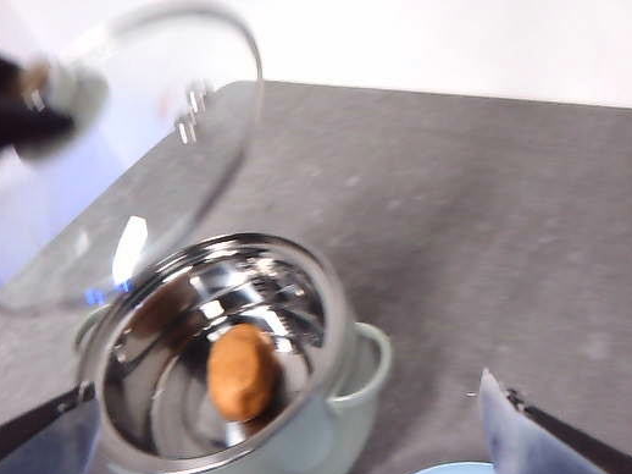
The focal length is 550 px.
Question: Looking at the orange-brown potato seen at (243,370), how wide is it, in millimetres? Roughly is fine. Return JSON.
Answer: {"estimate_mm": 60}

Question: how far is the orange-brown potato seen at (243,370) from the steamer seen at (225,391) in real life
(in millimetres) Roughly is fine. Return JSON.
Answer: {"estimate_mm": 22}

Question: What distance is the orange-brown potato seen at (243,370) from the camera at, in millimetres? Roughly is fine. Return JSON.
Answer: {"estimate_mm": 455}

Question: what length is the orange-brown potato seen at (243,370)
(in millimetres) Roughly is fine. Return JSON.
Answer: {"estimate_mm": 86}

